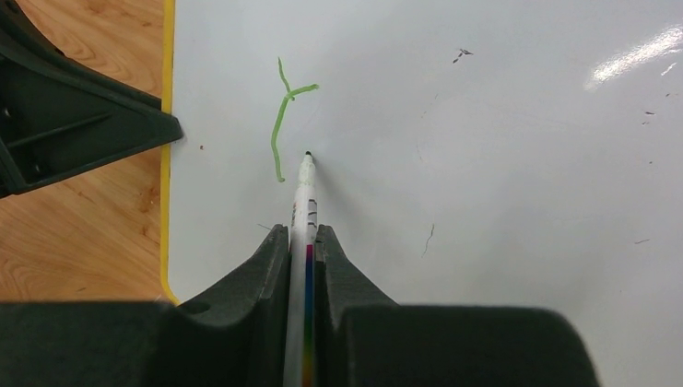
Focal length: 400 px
Q1. Along the viewing direction, how far away is pixel [524, 6]? Give it in millimetres. Roughly is fine.
A1. approximately 143 mm

Q2. How far away from the viewer does pixel [241, 110] sit? Give it in millimetres. Roughly is fine.
A2. approximately 194 mm

Q3. Can you tell how far pixel [176, 256] is from the camera? Give it in millimetres. Roughly is fine.
A3. approximately 259 mm

Q4. What distance separates pixel [469, 238] from the camera? Give it in millimetres. Roughly is fine.
A4. approximately 194 mm

Q5. i need the depth for pixel [638, 169]
Give it in millimetres. Roughly is fine.
A5. approximately 158 mm

Q6. Is pixel [345, 66] out past 100 mm from the camera? Answer yes or no.
A6. yes

Q7. please estimate depth for pixel [339, 93]
Give it in millimetres. Roughly is fine.
A7. approximately 175 mm

